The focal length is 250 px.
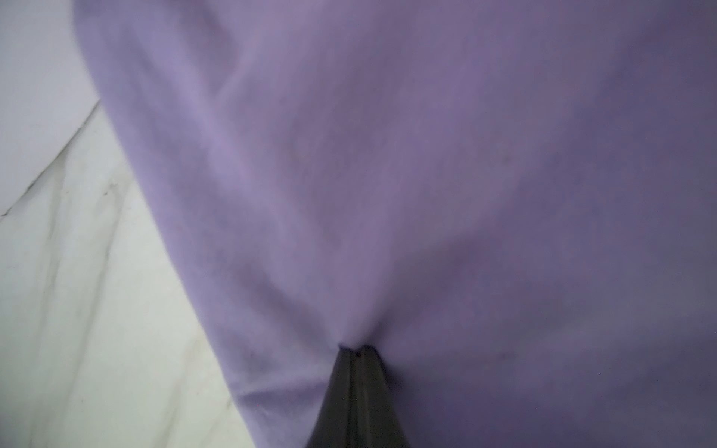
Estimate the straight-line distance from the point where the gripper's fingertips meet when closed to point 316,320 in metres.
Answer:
0.022

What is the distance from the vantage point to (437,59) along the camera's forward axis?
2.99 inches

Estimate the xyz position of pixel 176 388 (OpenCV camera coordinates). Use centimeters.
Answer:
(-10.9, 9.6, 15.4)

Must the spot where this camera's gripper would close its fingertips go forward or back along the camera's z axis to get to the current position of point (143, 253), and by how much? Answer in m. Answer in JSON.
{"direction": "forward", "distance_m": 0.054}

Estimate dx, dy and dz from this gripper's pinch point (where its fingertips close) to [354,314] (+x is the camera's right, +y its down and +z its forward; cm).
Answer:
(-0.1, -1.7, 0.1)

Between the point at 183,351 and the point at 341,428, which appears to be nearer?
the point at 341,428

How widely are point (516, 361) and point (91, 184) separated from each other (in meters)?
0.244

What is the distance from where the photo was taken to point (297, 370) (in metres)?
0.110

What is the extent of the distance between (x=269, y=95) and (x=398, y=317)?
0.084m

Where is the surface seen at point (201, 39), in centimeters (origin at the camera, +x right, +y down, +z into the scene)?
(-5.4, -6.0, 8.8)

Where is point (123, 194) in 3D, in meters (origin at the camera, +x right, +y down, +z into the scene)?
(-0.138, -0.015, 0.150)

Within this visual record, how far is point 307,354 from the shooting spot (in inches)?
4.20

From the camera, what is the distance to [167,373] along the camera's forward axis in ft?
0.510

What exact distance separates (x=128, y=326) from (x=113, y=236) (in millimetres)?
56

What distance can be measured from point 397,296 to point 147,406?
0.635 feet

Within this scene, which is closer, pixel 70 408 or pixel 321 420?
pixel 321 420

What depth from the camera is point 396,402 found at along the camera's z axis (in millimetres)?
95

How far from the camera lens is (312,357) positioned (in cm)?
10.6

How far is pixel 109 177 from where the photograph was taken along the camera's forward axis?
0.500ft

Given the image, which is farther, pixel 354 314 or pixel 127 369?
pixel 127 369

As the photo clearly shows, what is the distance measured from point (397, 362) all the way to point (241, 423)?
0.105 metres

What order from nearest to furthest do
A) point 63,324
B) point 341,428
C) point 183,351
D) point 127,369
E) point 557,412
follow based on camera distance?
point 341,428 < point 557,412 < point 183,351 < point 127,369 < point 63,324

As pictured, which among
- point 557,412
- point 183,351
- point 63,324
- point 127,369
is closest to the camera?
point 557,412

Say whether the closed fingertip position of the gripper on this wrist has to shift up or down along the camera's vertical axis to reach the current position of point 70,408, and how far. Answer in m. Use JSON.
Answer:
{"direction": "down", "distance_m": 0.093}

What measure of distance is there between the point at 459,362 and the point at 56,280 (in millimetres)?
282

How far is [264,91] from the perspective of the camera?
0.083 metres

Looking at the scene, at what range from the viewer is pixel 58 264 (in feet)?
0.610
